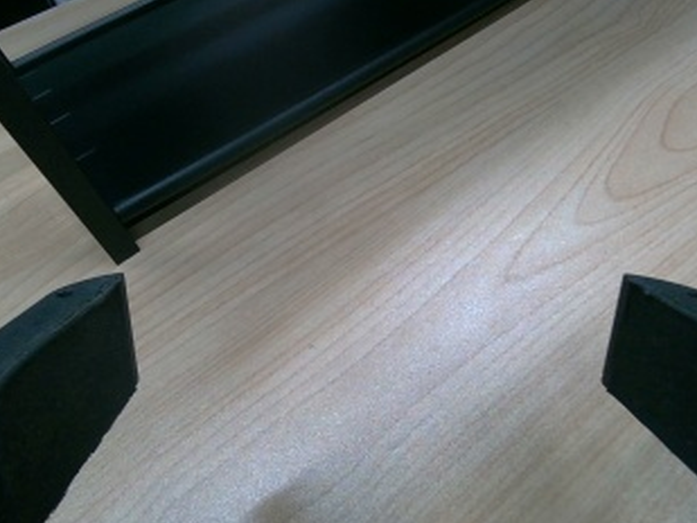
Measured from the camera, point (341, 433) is 12.9 centimetres away.
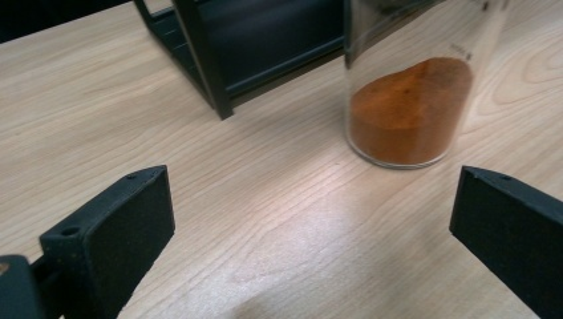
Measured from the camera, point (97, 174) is 18.6 centimetres away.
